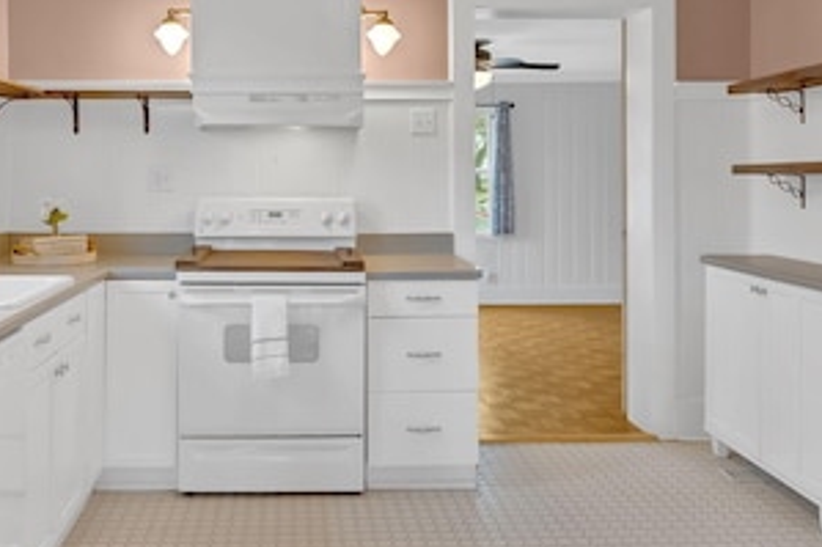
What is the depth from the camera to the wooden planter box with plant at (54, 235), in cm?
397.1
